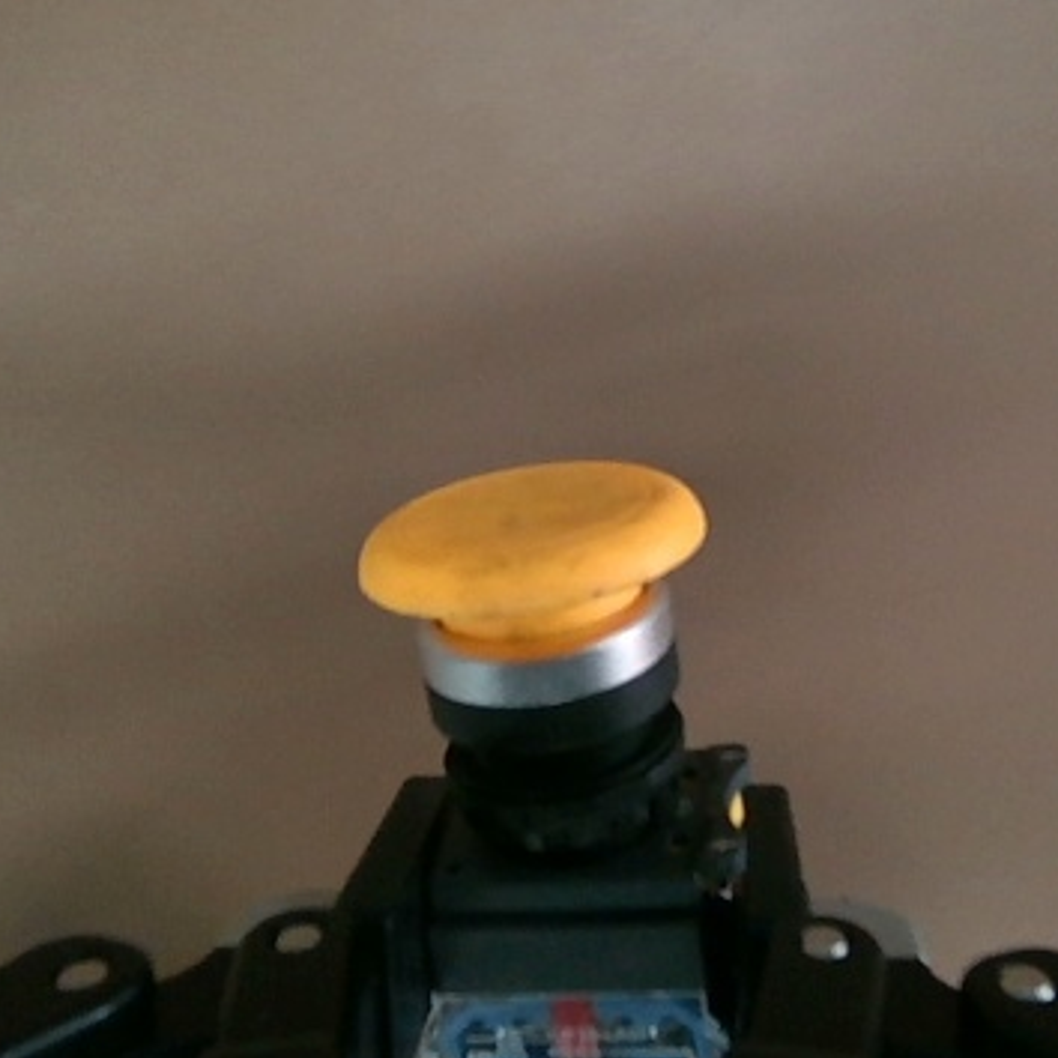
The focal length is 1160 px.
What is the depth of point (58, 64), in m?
0.399
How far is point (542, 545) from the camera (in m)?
0.135
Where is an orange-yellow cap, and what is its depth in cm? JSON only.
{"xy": [512, 560], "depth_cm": 13.2}
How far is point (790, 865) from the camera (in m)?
0.134
